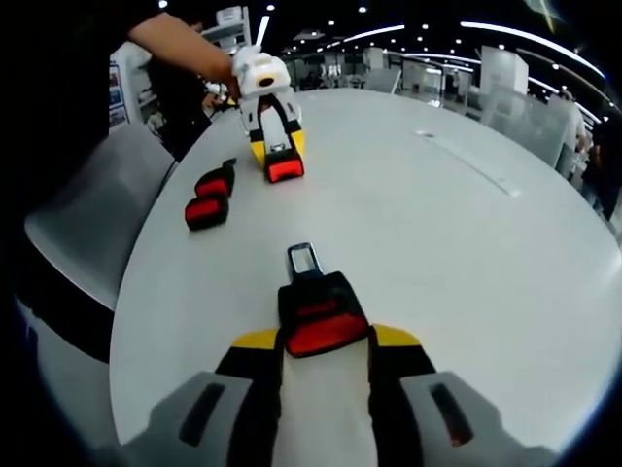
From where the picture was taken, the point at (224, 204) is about 8.5 in away.
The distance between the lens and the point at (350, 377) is 4.1 in.
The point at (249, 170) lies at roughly 12.4 in from the camera.
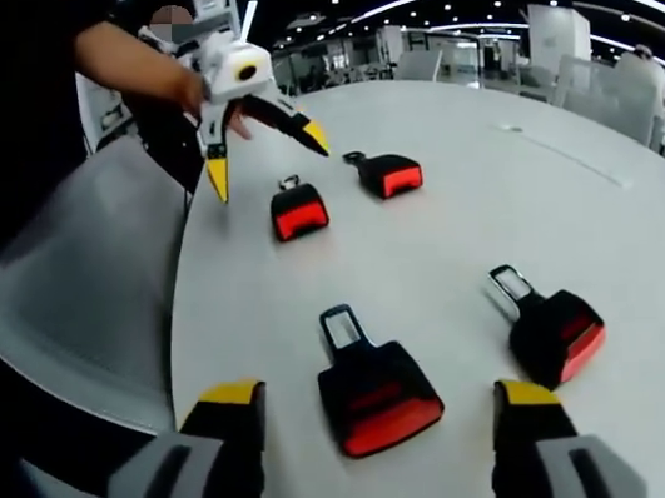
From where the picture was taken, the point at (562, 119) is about 18.5 in away.
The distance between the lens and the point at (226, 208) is 13.7 in.
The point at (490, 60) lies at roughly 148.5 in from the camera.
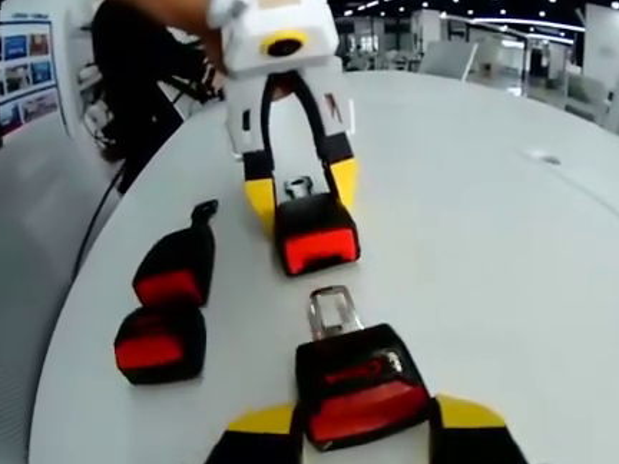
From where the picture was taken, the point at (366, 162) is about 13.6 in away.
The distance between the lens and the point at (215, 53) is 7.9 in.
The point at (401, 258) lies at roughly 7.7 in from the camera.
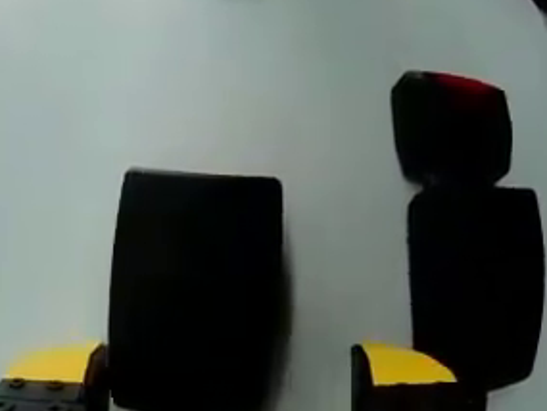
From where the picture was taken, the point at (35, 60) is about 6.2 in away.
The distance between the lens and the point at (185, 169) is 5.9 in.
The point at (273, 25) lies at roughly 7.3 in from the camera.
